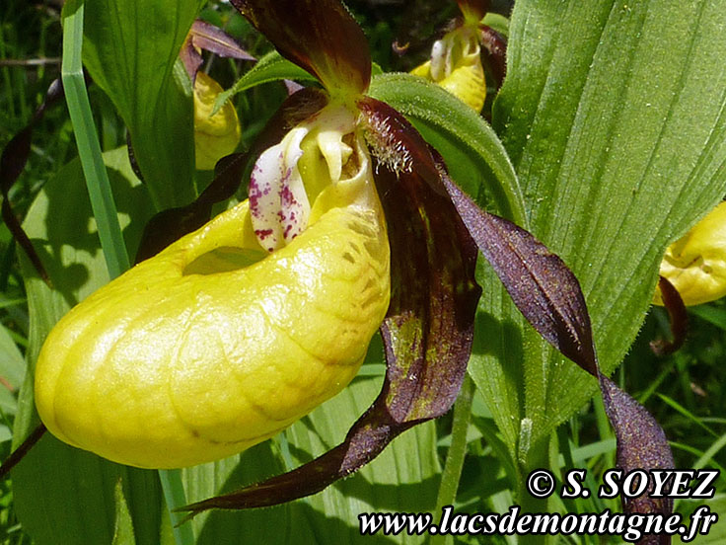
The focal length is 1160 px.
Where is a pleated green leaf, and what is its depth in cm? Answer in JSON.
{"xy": [76, 273], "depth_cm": 14.6}
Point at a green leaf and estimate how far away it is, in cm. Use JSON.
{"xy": [457, 139], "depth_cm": 11.4}
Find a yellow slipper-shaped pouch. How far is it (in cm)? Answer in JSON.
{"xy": [225, 329], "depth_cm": 10.1}
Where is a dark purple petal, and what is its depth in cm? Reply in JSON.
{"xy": [405, 331], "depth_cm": 12.2}
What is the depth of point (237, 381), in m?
0.10
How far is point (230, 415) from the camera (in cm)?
10.0
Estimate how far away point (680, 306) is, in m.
0.15
